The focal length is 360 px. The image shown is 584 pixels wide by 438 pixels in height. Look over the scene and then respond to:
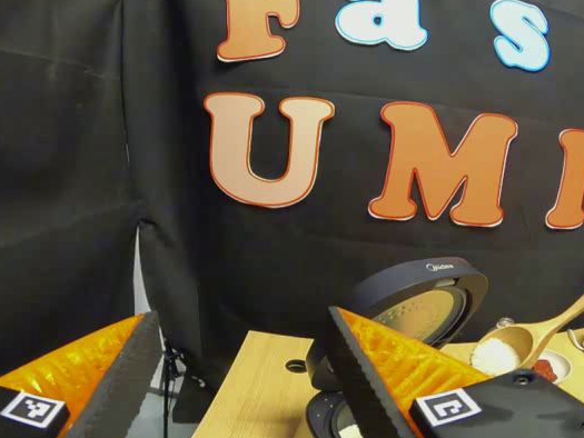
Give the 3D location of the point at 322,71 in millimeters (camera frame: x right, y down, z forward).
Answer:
(83, -401, 795)

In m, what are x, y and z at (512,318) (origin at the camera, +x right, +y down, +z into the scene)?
(0.664, 0.363, 0.881)

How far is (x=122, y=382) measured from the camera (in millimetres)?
99

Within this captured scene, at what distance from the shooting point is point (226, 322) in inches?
42.84

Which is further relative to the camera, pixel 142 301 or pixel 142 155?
pixel 142 301

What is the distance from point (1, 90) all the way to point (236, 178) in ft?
1.993

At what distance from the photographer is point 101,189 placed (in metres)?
0.787

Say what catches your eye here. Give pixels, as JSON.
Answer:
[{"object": "wooden spoon", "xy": [531, 338]}]

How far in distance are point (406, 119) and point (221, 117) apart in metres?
0.466

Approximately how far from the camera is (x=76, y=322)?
680mm

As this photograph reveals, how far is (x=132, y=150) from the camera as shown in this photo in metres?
0.894

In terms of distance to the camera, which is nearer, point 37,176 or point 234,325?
point 37,176

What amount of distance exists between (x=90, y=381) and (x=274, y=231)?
0.829 m

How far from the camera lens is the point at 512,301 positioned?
87.0 cm

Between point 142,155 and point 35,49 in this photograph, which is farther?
point 142,155

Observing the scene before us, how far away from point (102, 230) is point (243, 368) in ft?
1.633

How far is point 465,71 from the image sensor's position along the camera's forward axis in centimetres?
75.4

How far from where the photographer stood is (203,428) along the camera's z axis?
0.526m
